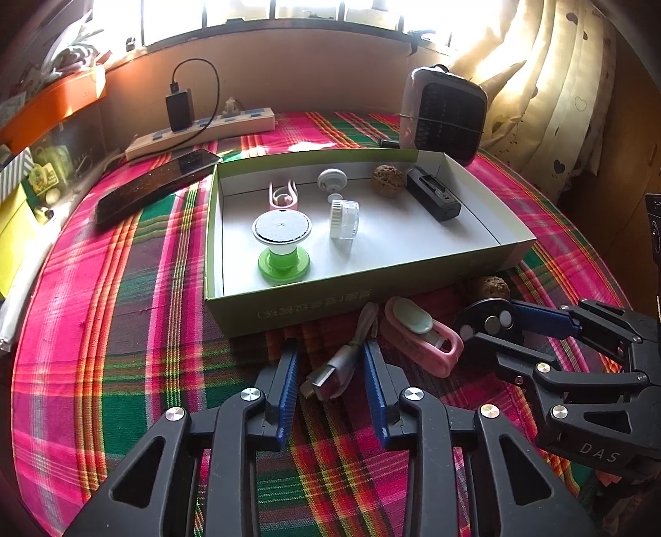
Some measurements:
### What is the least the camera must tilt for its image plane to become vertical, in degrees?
48

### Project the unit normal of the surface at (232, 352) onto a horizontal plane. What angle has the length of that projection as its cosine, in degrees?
90

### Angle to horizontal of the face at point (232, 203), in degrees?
2

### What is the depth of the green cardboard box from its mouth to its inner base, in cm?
3.6

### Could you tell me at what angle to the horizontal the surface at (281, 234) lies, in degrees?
1

